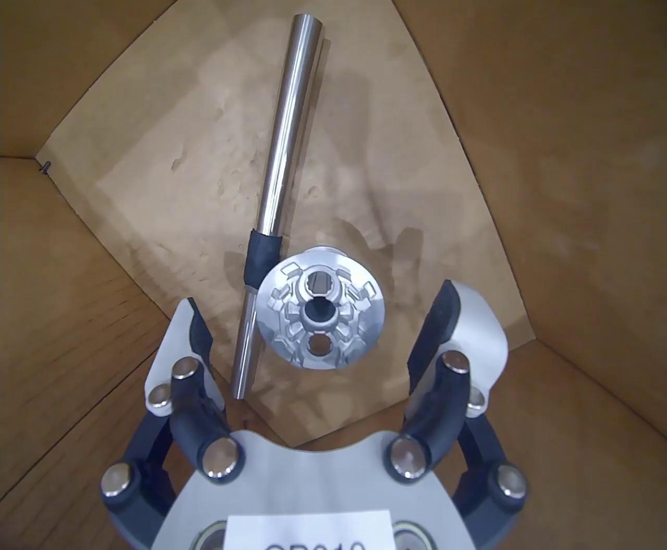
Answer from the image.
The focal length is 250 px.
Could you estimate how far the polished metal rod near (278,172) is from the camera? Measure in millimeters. 135 millimeters
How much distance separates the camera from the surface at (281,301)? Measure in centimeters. 11.2 centimeters
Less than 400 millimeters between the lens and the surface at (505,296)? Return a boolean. true
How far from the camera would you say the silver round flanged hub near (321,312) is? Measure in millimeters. 114 millimeters
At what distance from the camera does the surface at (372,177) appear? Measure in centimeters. 14.6 centimeters
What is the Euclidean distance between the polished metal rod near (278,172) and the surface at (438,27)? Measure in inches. 3.9 inches
